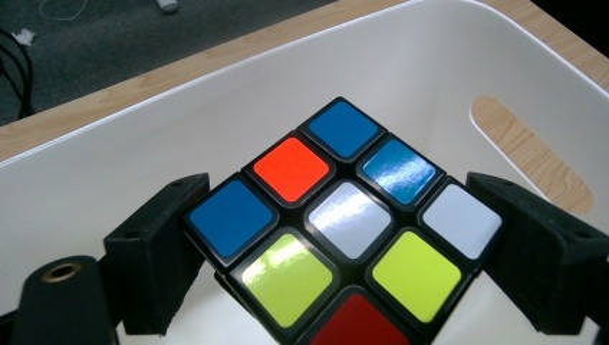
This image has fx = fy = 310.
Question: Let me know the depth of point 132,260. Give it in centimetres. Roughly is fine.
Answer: Close to 6 cm.

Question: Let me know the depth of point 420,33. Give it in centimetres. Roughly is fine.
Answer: Close to 17 cm.

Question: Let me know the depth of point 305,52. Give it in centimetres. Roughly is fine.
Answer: Close to 15 cm.

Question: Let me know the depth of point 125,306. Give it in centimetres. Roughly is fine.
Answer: Close to 7 cm.

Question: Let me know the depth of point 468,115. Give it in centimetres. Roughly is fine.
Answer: Close to 20 cm.

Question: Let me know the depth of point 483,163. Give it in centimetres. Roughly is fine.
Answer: Close to 21 cm.

